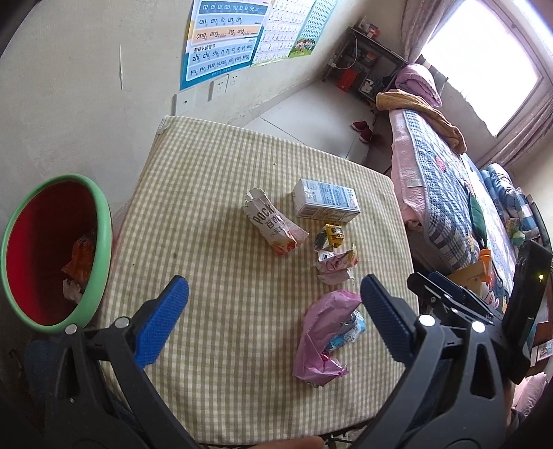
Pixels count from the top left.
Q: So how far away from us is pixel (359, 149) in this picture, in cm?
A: 138.2 cm
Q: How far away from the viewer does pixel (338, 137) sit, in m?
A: 1.380 m
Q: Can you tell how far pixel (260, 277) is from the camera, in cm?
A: 27.8 cm
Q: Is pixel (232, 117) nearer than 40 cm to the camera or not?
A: no
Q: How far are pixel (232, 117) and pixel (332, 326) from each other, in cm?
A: 99.3 cm
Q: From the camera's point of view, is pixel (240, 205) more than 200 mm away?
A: yes
